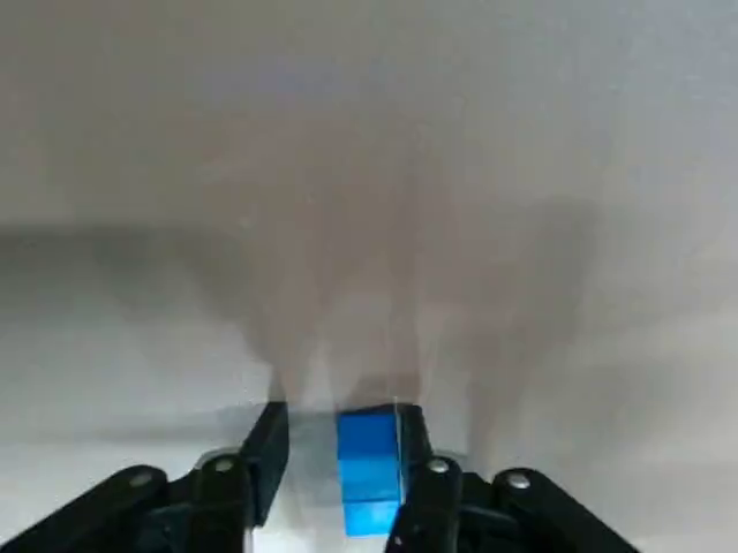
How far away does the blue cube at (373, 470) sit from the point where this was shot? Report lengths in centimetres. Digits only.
13.5
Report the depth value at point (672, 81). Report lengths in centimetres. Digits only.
11.1
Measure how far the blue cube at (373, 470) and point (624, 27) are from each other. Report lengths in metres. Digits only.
0.135
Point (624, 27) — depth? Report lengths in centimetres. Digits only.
10.5
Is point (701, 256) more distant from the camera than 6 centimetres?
yes
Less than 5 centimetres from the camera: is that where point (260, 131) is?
no
